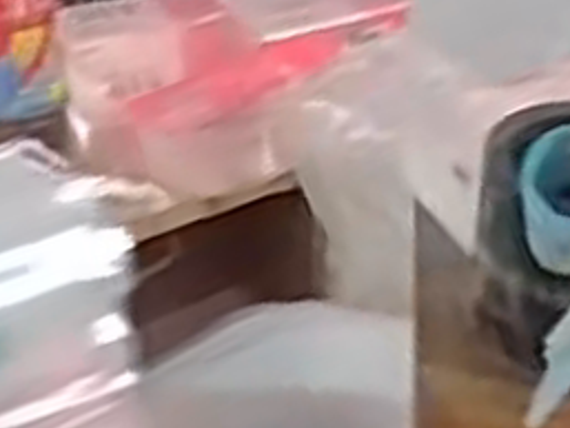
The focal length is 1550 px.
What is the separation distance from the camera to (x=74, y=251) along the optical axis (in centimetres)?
104.5

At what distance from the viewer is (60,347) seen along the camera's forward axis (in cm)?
106.2

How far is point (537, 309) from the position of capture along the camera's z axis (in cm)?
63.8

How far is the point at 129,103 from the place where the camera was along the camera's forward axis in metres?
1.202

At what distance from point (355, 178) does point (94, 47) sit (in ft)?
0.747

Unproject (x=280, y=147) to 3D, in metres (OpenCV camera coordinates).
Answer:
(-0.003, -0.050, 1.168)

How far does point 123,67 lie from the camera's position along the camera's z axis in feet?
3.947

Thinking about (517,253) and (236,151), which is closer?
(517,253)

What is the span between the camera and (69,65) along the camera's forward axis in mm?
1169

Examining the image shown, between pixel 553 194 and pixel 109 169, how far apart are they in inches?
24.12

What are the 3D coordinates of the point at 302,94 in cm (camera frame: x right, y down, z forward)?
(1.3, -9.0, 116.6)

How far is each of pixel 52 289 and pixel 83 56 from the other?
0.227 meters

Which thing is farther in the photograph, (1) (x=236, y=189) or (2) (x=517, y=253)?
(1) (x=236, y=189)

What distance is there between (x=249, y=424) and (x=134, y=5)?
339 millimetres

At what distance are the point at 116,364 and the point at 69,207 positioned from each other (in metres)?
0.116

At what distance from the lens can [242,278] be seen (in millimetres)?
1371

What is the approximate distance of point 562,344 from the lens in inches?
22.40

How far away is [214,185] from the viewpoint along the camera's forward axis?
116.5cm

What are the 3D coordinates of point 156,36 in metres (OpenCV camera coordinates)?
(-0.100, -0.138, 1.205)

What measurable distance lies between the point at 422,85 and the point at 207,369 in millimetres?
273

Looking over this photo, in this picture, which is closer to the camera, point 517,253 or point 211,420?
point 517,253
